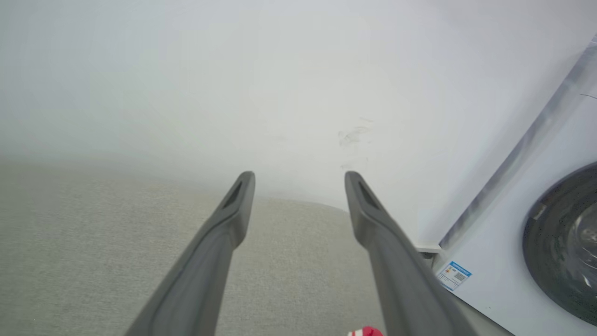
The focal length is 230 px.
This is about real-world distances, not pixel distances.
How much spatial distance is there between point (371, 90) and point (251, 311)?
52.0 centimetres

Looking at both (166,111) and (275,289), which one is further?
(166,111)

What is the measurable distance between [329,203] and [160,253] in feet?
1.659

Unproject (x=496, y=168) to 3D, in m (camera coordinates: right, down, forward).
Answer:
(0.649, 0.008, 0.723)

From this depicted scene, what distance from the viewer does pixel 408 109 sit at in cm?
59.5

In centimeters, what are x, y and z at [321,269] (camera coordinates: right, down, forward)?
(3.7, 16.1, 35.6)

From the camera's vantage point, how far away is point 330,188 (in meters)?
0.695

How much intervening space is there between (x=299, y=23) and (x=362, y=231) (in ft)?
1.667

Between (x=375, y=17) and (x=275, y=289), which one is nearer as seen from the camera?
(x=275, y=289)

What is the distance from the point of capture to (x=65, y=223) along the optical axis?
30.3cm

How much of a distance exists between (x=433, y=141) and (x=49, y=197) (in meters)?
0.842

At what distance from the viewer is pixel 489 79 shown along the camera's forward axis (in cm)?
57.2

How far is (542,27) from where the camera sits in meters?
0.513

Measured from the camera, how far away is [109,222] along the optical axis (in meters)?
0.324

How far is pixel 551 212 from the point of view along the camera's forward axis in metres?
0.575

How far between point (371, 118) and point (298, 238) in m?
0.373

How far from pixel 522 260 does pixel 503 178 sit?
25.6cm

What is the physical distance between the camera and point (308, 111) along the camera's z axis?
0.571 metres

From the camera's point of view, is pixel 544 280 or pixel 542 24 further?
pixel 544 280

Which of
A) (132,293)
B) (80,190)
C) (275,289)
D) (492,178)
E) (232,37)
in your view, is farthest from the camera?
(492,178)

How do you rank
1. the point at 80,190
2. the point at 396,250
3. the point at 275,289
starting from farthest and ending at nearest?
the point at 80,190 → the point at 275,289 → the point at 396,250

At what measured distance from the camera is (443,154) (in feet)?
2.219

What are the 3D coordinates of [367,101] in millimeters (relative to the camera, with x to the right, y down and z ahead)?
(176, -162, 574)
